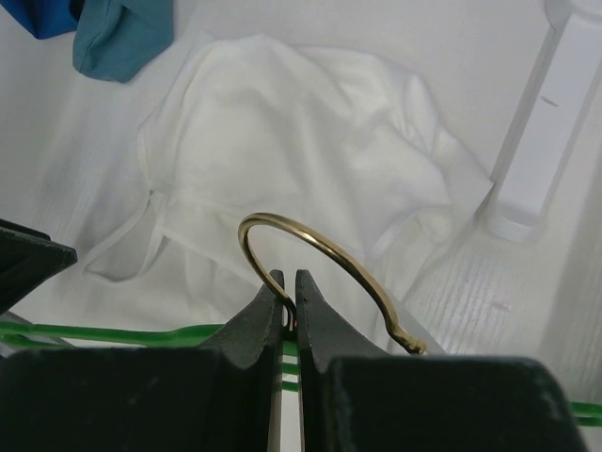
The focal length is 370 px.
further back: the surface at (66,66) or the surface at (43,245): the surface at (66,66)
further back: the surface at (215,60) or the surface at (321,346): the surface at (215,60)
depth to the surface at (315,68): 299 mm
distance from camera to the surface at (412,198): 277 mm
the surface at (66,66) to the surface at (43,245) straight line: 189 mm
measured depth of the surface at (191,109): 302 mm
